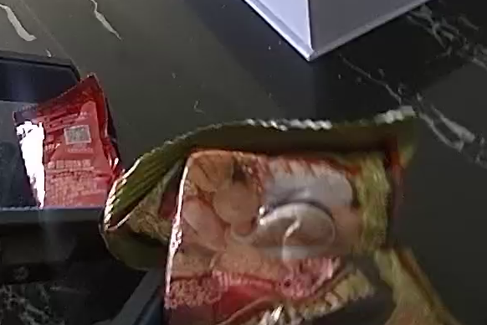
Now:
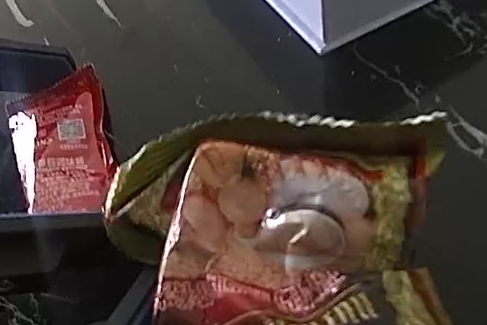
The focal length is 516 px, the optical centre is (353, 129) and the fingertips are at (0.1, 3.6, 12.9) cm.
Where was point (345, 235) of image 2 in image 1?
[335, 225]
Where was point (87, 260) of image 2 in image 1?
[96, 253]
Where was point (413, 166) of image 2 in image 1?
[388, 159]
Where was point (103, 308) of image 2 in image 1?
[107, 310]
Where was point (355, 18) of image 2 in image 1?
[341, 25]
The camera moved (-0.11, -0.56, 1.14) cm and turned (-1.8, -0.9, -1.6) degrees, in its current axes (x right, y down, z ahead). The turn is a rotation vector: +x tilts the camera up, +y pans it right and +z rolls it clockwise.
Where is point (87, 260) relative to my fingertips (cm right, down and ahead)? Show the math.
Match in image 1: (96, 253)
Lens distortion: large, but it has little effect on this depth
Corrected for the turn = (96, 253) rotated by (1.8, 0.9, 1.6) degrees = (105, 228)
Shift in y = 228 - 260 = -32 px
Pixels from centre = 228 - 129 = 99 px
Depth = (focal length * move down - pixels from centre * move ahead) / shift = (516 * (-0.56) - 99 * 1.14) / (-32) = (-288.96 - 112.86) / (-32) = -401.82 / (-32) = 12.6 cm
Right of the camera: about -7.4 cm
Down from the camera: about 3.6 cm
From the fingertips = (right, down, depth) - fingertips = (-7.4, 3.6, 12.6) - (0.1, 3.6, 12.9) = (-7.5, 0.0, -0.3) cm
Would closing now pinch that exact spot? no
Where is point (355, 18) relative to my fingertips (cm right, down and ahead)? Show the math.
Match in image 1: (341, 25)
Lens distortion: too large to triangulate
Depth: about 17.3 cm
Right of the camera = (x - centre x) * depth / focal length = (355 - 353) * 17.3 / 516 = 0.1 cm
Down from the camera = (y - centre y) * depth / focal length = (18 - 129) * 17.3 / 516 = -3.7 cm
From the fingertips = (right, down, depth) - fingertips = (0.1, -3.7, 17.3) - (0.1, 3.6, 12.9) = (0.0, -7.3, 4.4) cm
Would closing now pinch that exact spot? no
